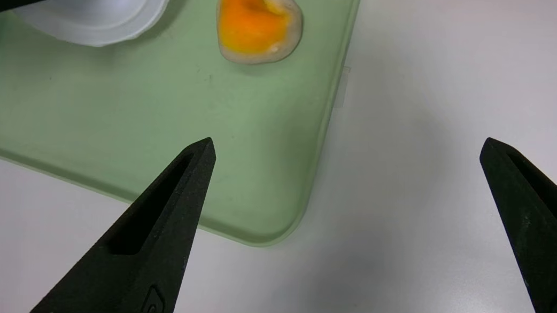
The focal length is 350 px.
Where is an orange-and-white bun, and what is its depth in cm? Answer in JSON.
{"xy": [257, 10], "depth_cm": 23.2}
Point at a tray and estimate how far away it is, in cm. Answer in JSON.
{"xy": [89, 113], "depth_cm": 31.5}
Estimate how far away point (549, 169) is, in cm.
20.5
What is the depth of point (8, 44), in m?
0.359
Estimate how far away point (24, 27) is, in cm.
35.5
